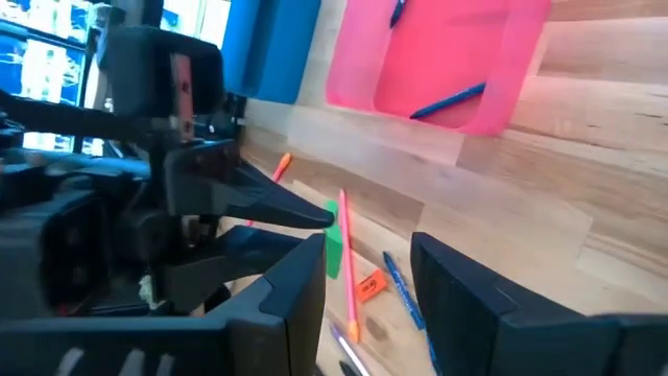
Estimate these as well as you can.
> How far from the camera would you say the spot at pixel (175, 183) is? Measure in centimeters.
It's 16.1cm away.
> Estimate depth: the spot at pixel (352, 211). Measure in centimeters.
Depth: 43.0cm.
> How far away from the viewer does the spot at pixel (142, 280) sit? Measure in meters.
Around 0.166m.
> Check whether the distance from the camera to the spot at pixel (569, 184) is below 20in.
Yes
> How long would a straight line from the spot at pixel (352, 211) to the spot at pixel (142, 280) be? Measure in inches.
roughly 11.3in
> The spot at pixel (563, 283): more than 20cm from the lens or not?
Yes
